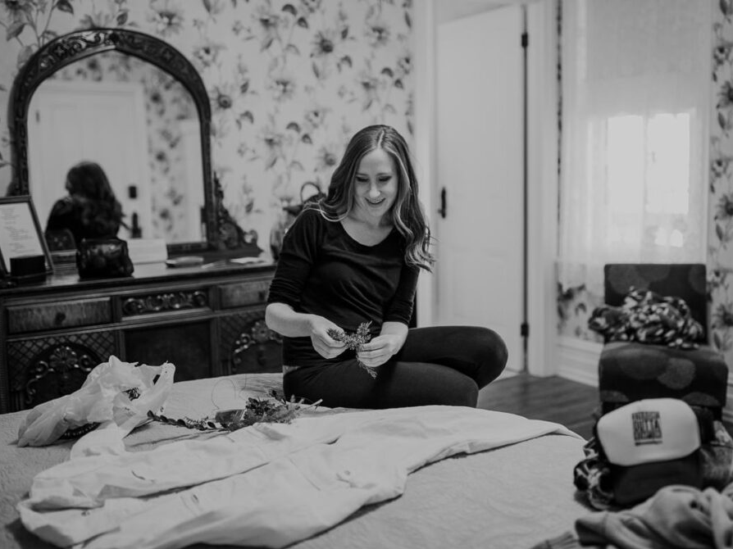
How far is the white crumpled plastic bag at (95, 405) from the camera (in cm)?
195.4
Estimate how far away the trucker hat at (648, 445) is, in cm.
143.4
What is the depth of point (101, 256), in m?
3.342
